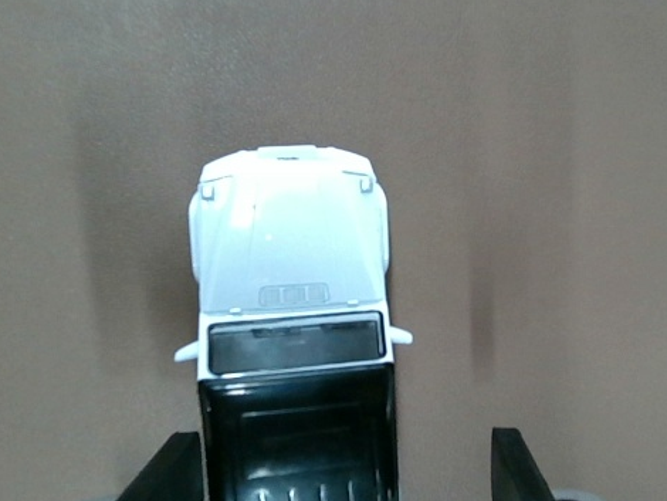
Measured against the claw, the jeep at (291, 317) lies left.
